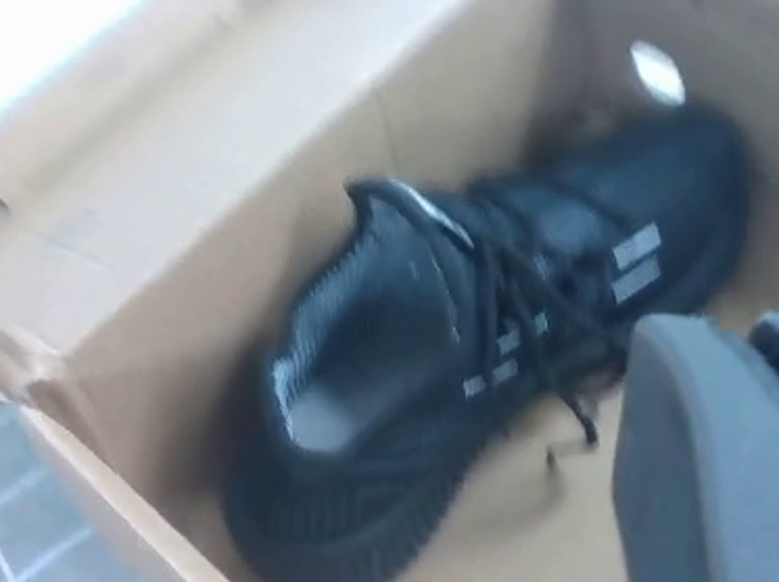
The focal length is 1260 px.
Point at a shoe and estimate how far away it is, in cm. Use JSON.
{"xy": [470, 301], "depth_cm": 46.8}
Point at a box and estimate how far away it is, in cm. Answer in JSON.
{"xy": [429, 9], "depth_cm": 53.3}
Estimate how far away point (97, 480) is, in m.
0.43
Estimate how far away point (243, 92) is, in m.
0.57
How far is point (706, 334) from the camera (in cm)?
10.6
